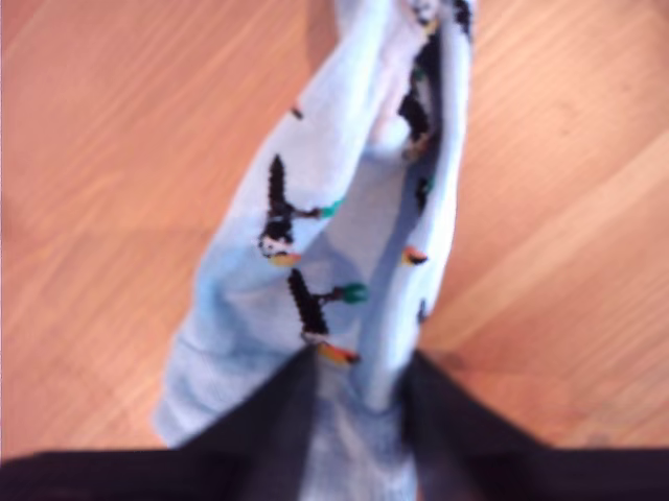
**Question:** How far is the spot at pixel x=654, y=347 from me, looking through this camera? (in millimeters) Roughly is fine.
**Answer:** 144 mm

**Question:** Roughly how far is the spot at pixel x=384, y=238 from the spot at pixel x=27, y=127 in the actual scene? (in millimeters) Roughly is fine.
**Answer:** 104 mm

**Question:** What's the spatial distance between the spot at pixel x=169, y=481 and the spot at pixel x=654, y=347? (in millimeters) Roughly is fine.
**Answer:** 146 mm

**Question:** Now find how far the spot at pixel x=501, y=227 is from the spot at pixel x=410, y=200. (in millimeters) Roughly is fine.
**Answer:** 39 mm

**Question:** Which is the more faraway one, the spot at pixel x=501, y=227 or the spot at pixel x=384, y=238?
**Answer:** the spot at pixel x=501, y=227

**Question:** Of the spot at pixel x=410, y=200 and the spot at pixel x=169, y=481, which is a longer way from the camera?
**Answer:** the spot at pixel x=410, y=200

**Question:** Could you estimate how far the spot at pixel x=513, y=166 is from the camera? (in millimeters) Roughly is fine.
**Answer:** 132 mm

